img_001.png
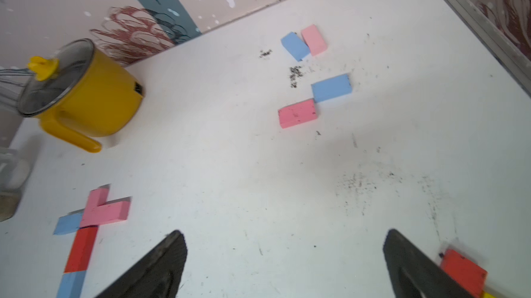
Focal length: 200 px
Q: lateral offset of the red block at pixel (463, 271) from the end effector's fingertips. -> 173mm right
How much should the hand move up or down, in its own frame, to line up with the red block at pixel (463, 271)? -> 117mm down
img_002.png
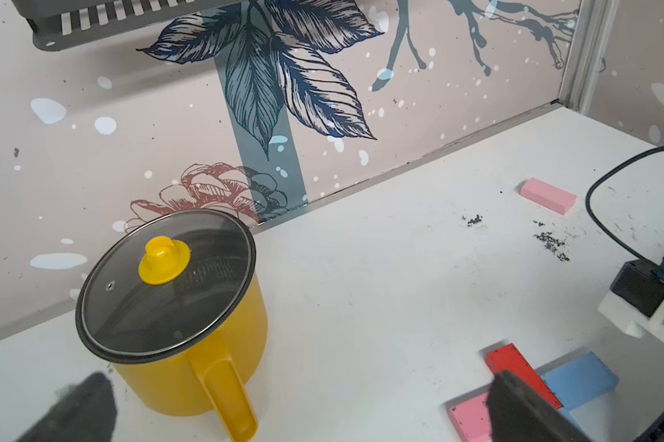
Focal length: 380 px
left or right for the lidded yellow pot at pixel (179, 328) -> left
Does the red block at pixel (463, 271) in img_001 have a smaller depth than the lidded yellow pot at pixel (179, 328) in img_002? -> yes
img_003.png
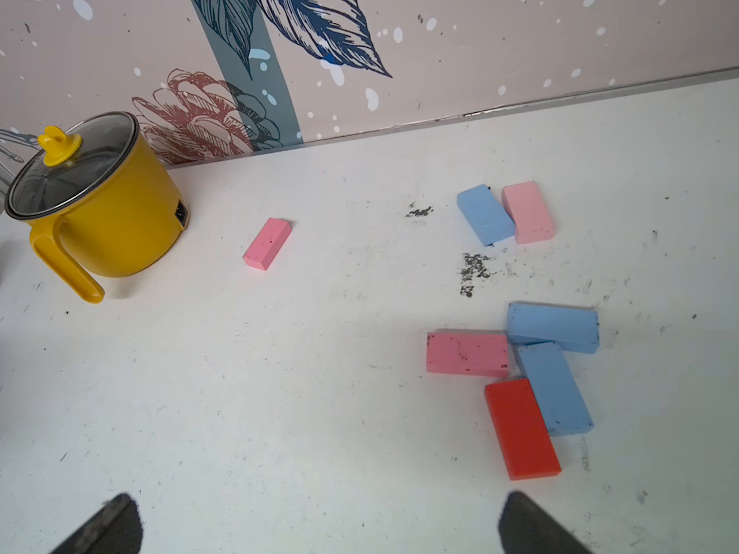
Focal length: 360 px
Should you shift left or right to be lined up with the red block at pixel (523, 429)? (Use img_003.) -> right
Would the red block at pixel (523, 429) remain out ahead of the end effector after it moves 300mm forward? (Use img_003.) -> no
